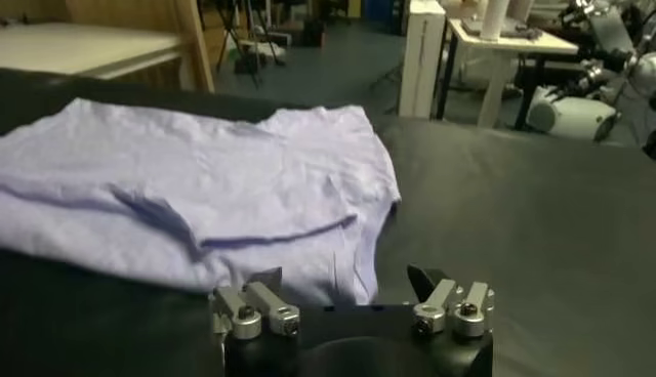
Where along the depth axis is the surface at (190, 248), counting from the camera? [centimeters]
28.6

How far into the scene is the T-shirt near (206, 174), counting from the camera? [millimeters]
399

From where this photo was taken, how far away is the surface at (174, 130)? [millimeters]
495

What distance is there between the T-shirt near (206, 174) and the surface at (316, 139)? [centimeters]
16.3

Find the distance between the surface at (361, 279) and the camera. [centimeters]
27.1

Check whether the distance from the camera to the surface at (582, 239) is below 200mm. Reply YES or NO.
NO

